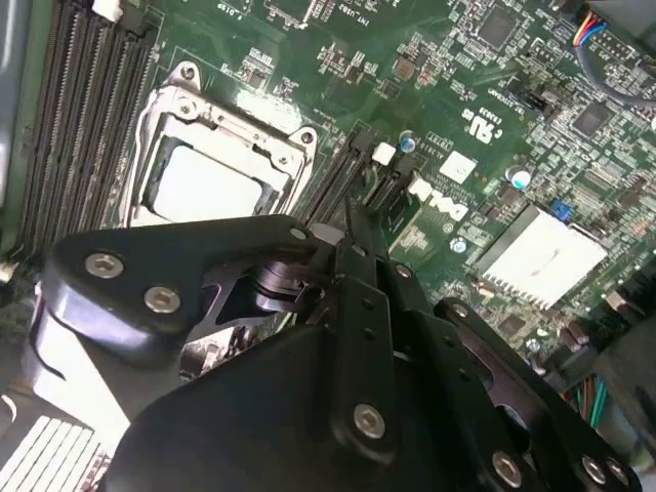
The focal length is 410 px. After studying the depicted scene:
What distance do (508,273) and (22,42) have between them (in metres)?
0.239

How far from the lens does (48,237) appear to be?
0.692ft

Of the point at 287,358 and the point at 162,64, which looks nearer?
the point at 287,358

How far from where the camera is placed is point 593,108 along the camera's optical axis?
0.170 meters

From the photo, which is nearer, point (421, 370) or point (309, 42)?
point (421, 370)

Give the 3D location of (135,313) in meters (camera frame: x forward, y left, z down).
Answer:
(0.069, 0.033, 0.012)

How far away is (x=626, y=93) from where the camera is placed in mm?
166

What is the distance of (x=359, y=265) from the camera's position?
0.124 metres

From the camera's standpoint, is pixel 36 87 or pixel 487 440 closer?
pixel 487 440

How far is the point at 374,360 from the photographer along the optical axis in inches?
3.12

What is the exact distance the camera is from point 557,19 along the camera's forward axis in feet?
0.502

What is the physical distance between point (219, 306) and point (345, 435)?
0.172 ft

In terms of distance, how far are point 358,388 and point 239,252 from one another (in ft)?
0.151

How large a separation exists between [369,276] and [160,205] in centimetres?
12.0

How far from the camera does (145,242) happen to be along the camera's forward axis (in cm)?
8.6

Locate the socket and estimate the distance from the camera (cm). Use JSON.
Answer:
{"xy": [220, 174], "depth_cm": 18.4}

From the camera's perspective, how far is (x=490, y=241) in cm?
20.5

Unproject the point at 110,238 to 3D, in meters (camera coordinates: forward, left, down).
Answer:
(0.081, 0.044, -0.001)
